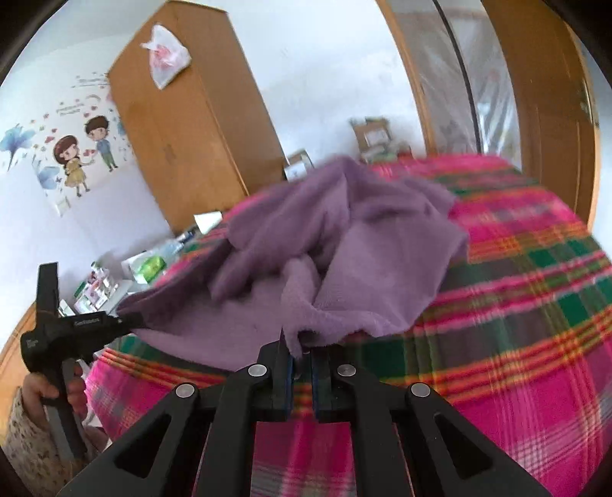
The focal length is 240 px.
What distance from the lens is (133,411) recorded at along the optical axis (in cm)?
17.9

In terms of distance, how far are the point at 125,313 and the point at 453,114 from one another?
1.93m

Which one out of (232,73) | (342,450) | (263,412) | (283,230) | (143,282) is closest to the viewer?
(263,412)

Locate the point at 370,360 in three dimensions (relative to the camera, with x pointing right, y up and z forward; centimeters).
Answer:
(5.1, -7.7, 16.9)

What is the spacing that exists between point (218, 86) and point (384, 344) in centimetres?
136.7

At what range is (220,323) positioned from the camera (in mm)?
233

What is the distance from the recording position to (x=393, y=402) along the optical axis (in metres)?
0.06

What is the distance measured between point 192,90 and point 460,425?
4.485ft

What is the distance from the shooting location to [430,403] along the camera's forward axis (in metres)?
0.06

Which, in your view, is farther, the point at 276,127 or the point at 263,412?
the point at 276,127

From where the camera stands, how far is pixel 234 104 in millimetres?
1069

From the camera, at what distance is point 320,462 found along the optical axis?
0.374 feet

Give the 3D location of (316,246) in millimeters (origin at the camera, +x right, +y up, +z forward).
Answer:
(11, 16, 242)

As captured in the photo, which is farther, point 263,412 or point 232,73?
point 232,73

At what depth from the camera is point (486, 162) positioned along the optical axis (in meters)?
0.40

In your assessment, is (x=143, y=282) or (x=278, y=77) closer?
(x=143, y=282)

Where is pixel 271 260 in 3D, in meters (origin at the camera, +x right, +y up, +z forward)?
(-0.035, 0.002, 0.248)

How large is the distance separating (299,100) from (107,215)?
1.46 metres

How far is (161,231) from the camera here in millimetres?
1521

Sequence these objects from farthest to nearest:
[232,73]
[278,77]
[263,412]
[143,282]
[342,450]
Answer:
[278,77], [232,73], [143,282], [342,450], [263,412]

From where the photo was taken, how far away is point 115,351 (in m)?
0.28

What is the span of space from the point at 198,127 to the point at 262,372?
129.1 cm

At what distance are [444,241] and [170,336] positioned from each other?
0.31 metres
